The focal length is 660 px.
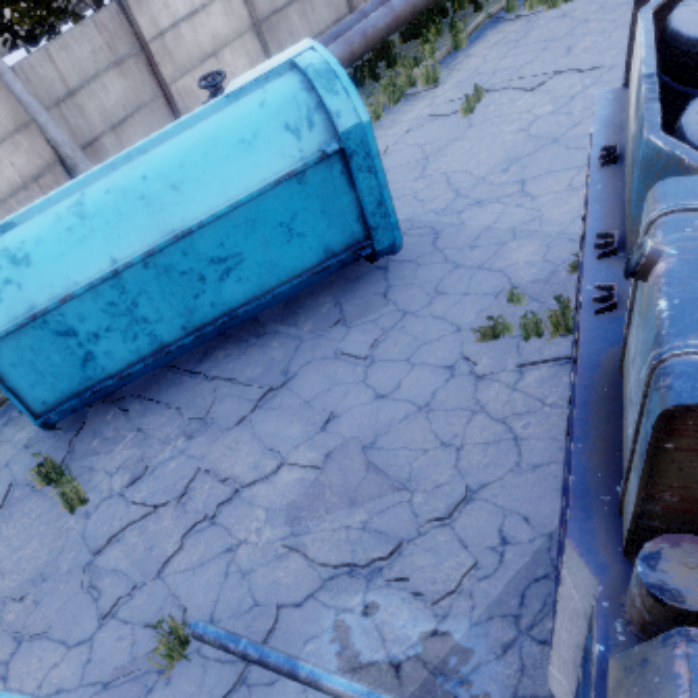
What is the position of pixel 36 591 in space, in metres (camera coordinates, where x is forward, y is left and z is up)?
(6.80, 3.54, -2.72)

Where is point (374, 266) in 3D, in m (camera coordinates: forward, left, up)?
(10.06, -0.31, 1.10)

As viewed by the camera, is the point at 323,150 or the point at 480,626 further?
the point at 323,150

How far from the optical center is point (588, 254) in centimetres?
441

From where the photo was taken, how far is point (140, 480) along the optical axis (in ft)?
25.9

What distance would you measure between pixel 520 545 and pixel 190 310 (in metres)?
5.23

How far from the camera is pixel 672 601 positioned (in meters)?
2.24

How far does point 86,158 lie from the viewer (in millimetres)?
13498

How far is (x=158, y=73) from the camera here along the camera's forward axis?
15645 millimetres

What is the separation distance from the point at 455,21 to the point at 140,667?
1563 centimetres

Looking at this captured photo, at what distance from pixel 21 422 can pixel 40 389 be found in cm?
216

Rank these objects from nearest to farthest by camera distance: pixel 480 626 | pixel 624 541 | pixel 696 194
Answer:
pixel 624 541 → pixel 696 194 → pixel 480 626

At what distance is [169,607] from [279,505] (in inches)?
60.4

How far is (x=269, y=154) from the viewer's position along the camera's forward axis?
8342 millimetres

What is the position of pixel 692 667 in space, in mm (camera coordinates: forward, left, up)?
(2047, -1048, -987)

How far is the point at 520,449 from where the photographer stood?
20.9ft

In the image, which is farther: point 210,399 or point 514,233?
point 514,233

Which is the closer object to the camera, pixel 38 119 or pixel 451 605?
pixel 451 605

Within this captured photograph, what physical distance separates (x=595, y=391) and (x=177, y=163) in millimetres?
6367

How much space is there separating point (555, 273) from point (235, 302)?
3.91 metres

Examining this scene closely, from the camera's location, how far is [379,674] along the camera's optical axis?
491cm

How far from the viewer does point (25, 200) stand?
14.1 meters

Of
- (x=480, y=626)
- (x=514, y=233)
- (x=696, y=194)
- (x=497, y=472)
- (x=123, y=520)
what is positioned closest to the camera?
(x=696, y=194)
